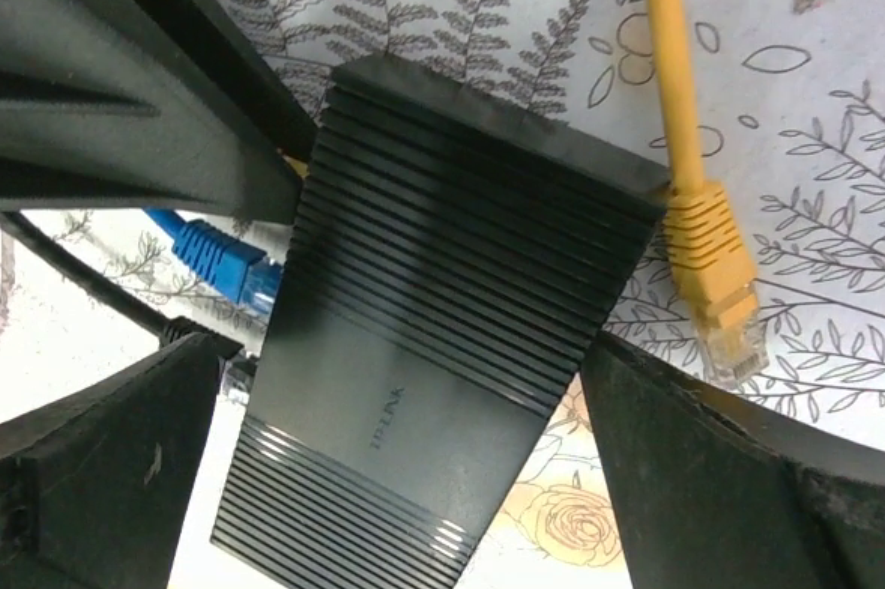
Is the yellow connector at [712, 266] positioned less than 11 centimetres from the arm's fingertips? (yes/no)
yes
